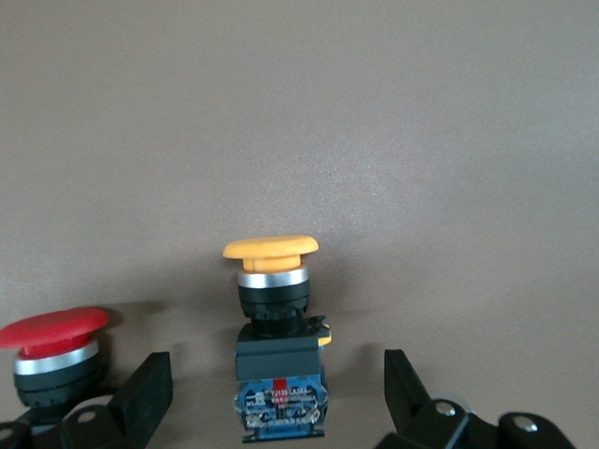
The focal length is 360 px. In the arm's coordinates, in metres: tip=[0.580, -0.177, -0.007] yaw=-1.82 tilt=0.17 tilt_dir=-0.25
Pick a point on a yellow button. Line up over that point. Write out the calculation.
Yellow button: at (274, 309)
Going straight down, the gripper lands at: (277, 357)
Error right in the picture ≈ 0.000 m
Error up in the picture ≈ 0.025 m
Picture right, in the arm's axes = (cos(yaw), sin(yaw)) = (cos(-1.82), sin(-1.82)) = (-0.247, -0.969)
Picture up, in the arm's axes = (-sin(yaw), cos(yaw)) = (0.969, -0.247)
Move = error right * picture right + error up * picture up = 0.000 * (-0.247, -0.969) + 0.025 * (0.969, -0.247) = (0.024, -0.006) m
New position = tip + move = (0.580, -0.177) + (0.024, -0.006) = (0.604, -0.183) m
Length of the move = sqrt(0.024^2 + (-0.006)^2) = 0.025 m
Lined up to begin with (within 0.02 m)? 0.025 >= 0.02, so no
